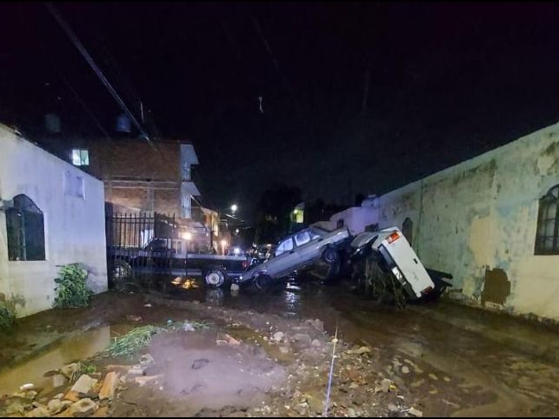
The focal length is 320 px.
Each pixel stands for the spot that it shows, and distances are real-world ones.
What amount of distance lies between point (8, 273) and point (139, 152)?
1788cm

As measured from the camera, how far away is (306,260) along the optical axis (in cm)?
1174

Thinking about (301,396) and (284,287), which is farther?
(284,287)

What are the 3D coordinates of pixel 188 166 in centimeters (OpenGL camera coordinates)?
(-742, 351, -2597)

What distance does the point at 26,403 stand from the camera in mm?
3343

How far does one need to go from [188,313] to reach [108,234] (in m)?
6.51

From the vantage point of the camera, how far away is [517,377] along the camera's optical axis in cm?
451

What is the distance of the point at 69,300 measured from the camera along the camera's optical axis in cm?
753

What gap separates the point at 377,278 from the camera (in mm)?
10054

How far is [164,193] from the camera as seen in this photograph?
2237 centimetres

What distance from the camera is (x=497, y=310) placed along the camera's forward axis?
8.31 meters

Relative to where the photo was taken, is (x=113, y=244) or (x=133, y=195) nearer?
(x=113, y=244)

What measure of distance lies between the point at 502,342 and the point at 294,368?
13.7 ft

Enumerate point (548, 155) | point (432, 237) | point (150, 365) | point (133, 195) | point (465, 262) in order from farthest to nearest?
point (133, 195) > point (432, 237) > point (465, 262) > point (548, 155) > point (150, 365)

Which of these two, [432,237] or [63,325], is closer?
[63,325]

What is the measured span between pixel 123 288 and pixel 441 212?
11.1 m

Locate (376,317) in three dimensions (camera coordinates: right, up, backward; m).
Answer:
(2.36, -2.65, -8.03)

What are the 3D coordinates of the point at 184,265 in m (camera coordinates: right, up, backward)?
(-4.07, -2.40, -13.58)

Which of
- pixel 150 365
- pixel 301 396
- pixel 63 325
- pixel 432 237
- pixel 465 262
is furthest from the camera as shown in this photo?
pixel 432 237

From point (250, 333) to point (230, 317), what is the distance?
1525mm

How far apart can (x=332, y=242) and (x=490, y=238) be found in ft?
15.1

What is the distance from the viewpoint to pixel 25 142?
250 inches

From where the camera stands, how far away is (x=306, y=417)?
322 cm
